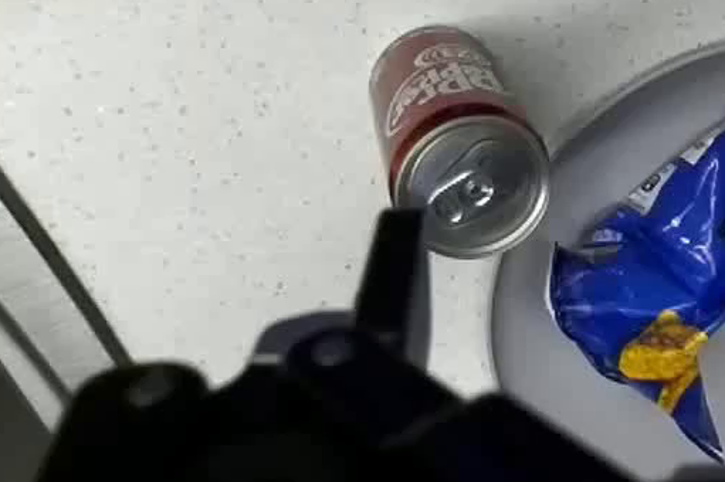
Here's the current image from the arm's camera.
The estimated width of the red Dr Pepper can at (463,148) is 5.1 centimeters.
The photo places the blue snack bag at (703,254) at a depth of 44.3 centimeters.
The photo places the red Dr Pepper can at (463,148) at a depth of 34.7 centimeters.
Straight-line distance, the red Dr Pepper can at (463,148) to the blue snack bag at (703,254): 14.5 centimeters.
